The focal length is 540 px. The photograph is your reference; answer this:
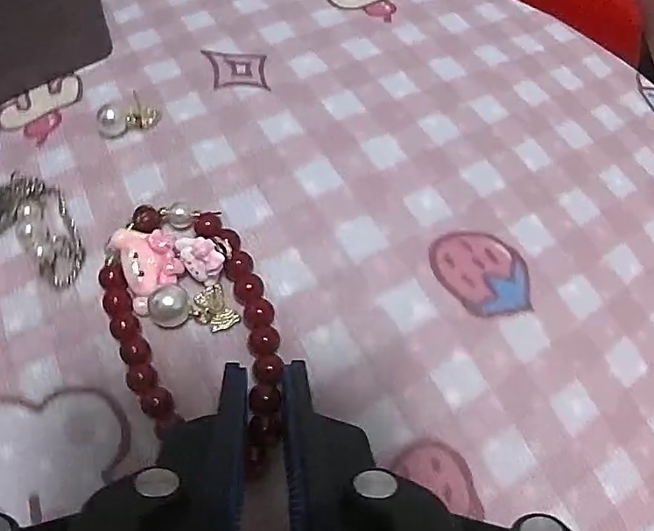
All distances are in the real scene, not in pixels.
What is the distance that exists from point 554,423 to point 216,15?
19.5 centimetres

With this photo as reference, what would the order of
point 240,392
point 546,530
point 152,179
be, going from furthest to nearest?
point 152,179, point 240,392, point 546,530

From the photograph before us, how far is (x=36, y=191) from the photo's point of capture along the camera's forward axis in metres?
0.155

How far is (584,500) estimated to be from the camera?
11.9 centimetres

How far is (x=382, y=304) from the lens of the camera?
14.4 cm

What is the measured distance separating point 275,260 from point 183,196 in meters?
0.036

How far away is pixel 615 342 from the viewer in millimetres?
143

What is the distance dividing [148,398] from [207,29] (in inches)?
5.89

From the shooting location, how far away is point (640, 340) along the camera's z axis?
0.471 feet

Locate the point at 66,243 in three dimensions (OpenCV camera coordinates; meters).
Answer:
(-0.076, -0.006, 0.146)

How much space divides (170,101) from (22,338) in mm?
96

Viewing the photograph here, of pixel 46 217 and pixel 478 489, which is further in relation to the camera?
pixel 46 217

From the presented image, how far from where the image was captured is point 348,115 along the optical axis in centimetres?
17.9

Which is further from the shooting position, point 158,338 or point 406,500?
point 158,338

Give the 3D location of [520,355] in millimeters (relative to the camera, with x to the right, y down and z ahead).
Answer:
(53, 24, 139)

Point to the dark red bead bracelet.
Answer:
(260,311)

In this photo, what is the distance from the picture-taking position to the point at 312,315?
141 millimetres

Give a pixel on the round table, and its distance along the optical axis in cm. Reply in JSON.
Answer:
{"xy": [483, 150], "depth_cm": 17.6}

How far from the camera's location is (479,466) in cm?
12.3
